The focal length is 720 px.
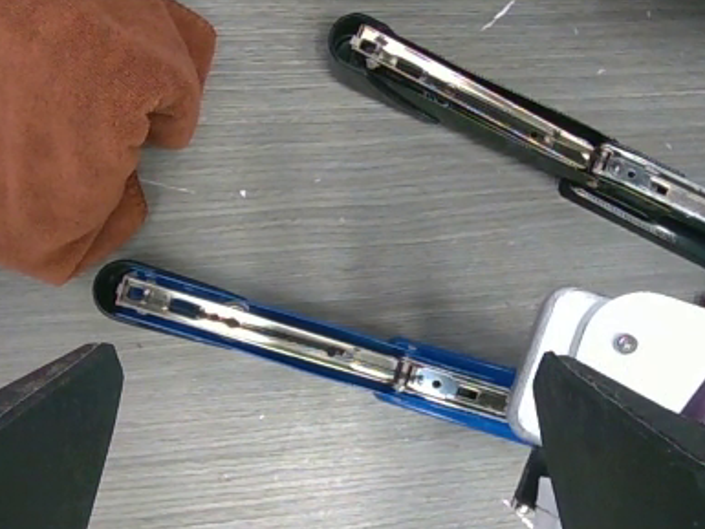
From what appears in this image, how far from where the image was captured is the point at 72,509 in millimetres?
121

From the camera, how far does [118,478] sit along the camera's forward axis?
330 mm

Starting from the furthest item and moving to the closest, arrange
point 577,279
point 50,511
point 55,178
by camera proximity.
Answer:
point 577,279 → point 55,178 → point 50,511

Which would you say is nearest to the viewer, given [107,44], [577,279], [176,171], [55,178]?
[107,44]

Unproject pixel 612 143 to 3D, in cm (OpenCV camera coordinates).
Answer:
(12.6, -5.8, 35.1)

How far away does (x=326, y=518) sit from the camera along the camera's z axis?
0.35 metres

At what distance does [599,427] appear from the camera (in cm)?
11.5

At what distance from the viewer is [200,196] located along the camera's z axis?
0.34 metres

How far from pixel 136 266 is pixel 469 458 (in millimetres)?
187

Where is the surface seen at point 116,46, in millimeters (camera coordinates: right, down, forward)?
(-82, -75, 248)

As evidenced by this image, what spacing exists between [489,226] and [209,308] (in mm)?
147

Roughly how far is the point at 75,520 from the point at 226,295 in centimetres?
20.0

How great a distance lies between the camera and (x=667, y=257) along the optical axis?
382 millimetres

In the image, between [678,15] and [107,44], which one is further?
[678,15]

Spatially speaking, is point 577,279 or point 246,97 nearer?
point 246,97

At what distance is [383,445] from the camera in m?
0.35

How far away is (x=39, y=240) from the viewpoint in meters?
0.28

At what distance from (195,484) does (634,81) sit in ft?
0.99

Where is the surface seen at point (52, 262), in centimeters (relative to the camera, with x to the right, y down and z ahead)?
(-12.4, -0.1, 29.4)

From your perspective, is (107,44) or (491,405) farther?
(491,405)

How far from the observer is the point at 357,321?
1.156 ft

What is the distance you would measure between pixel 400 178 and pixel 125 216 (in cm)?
13.3

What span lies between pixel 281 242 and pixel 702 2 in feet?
0.86
